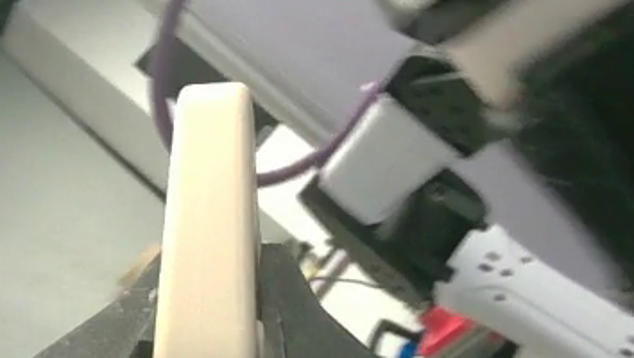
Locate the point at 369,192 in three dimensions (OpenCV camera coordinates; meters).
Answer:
(0.034, 0.009, 0.523)

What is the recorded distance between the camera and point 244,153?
0.110m

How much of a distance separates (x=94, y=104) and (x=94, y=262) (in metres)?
0.800

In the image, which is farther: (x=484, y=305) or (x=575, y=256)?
(x=575, y=256)

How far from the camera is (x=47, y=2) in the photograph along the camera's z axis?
3.689 m

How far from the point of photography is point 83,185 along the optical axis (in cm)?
356.7

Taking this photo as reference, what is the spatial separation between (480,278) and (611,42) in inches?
14.63

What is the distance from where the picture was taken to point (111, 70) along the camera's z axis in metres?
3.628

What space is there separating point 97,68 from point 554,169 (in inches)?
141.49

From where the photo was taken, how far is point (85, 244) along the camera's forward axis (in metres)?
3.407

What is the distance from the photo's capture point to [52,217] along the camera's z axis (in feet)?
11.179

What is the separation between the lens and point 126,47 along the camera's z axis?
12.296 feet

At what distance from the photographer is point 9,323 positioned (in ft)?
10.087

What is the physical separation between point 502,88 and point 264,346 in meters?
0.146

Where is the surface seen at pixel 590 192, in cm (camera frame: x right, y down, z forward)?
(7.2, 0.3, 21.2)

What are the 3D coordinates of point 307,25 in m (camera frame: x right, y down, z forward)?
(-0.013, -0.166, 0.838)

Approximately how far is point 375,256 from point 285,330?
18.64 inches

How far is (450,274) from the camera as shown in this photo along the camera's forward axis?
0.562 meters

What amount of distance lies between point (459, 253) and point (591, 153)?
1.218ft
